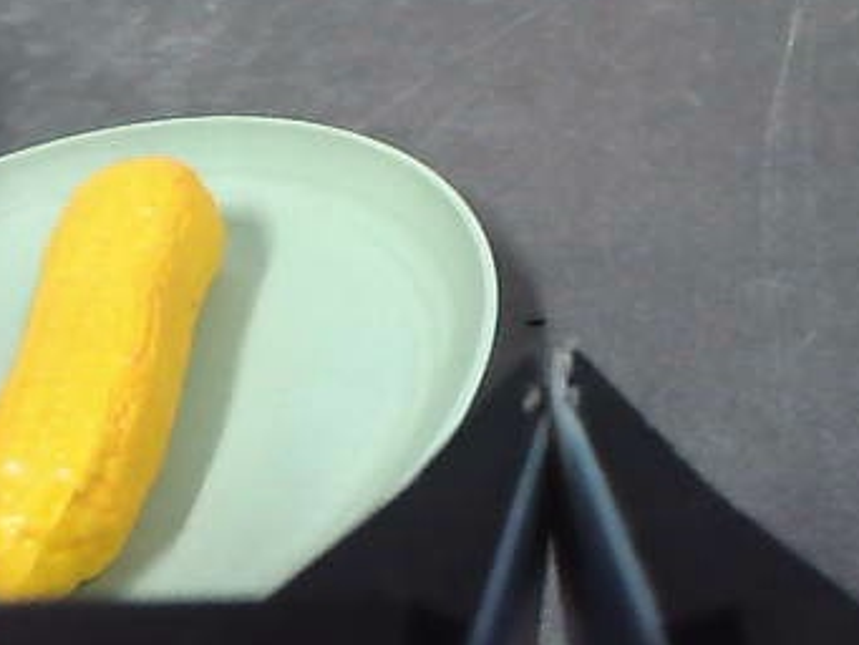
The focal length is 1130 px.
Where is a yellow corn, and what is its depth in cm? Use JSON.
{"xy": [84, 411], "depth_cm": 24.5}
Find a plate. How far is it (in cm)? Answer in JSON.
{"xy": [346, 328], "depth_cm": 30.9}
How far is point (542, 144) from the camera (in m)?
0.39
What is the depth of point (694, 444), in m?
0.27
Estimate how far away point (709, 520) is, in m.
0.09
